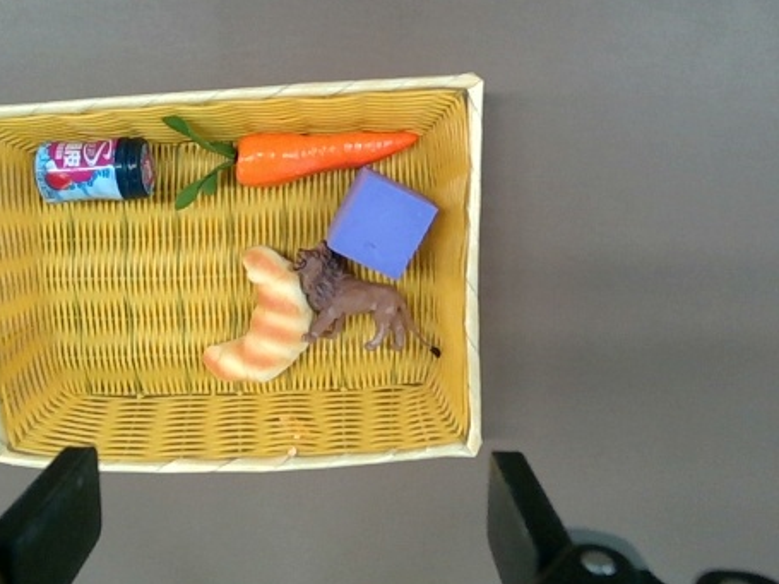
Q1. Which image half, left or right, should the arm drop a lid in so it shares a side with the part of the yellow basket located at (x=103, y=300)?
A1. left

Q2. Which side of the photo is the yellow basket located at (x=103, y=300) on, left or right?
A2. left

Q3. If a report wrongly lists one of the yellow basket located at (x=103, y=300) or the purple block located at (x=380, y=223) as the larger, which one does it list?
A3. the purple block

Q4. If the left arm grips the purple block located at (x=380, y=223) across its width and the right arm grips the yellow basket located at (x=103, y=300) the same way, which arm's gripper is open narrower, right arm or left arm?
A4. left arm

